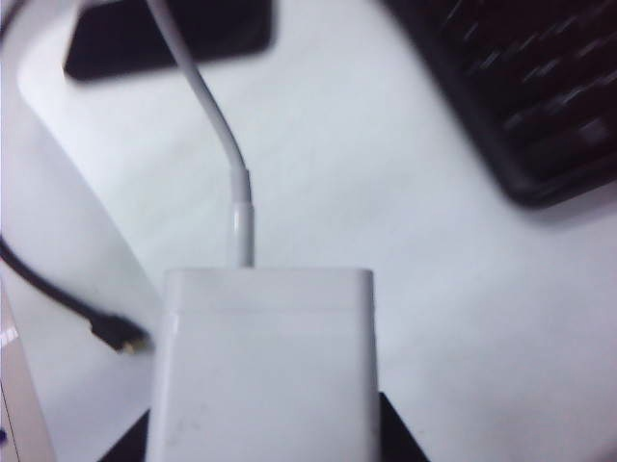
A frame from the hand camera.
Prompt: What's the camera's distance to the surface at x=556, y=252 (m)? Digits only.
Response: 0.210

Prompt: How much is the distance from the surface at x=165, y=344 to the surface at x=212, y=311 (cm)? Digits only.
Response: 1.0

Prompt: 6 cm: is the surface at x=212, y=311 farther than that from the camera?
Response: yep

